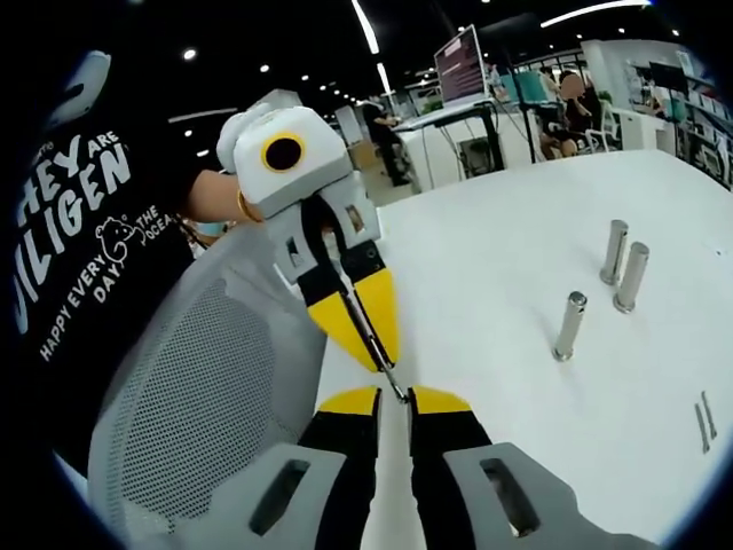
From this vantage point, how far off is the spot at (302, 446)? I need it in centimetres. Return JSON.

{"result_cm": 6.6}

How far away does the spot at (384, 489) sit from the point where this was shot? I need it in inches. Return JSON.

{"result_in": 4.8}

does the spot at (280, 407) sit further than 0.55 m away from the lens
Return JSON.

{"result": false}

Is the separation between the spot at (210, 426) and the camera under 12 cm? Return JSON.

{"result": false}

